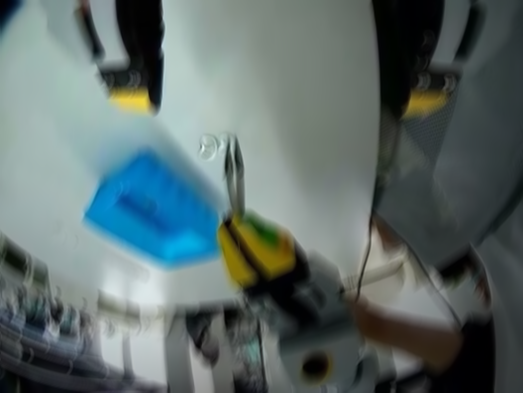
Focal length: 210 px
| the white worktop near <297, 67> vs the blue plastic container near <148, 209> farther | The blue plastic container. |
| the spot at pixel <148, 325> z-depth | 2343 millimetres. |
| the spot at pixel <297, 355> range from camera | 139 millimetres. |
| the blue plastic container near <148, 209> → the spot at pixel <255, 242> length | 212 millimetres. |
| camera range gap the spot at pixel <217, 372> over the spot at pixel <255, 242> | 2934 millimetres. |
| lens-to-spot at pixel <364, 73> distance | 148 millimetres. |
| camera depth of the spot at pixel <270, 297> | 148 millimetres. |
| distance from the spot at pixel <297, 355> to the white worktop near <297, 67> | 241 millimetres. |
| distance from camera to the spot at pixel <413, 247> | 267 millimetres. |
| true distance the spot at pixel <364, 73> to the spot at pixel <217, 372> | 4784 millimetres. |
